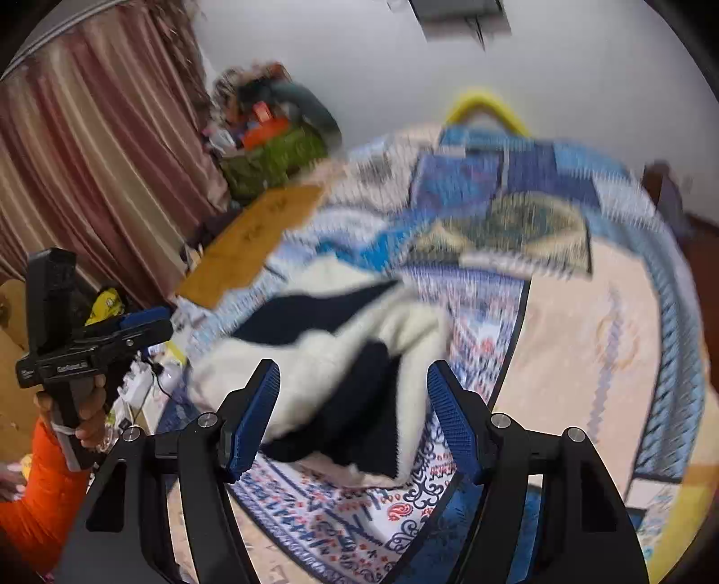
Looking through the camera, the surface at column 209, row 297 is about 63.9 centimeters away.
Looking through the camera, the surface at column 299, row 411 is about 14.5 centimeters away.
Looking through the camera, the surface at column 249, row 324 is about 28.3 centimeters away.
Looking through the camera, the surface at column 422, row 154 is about 59.8 centimeters away.
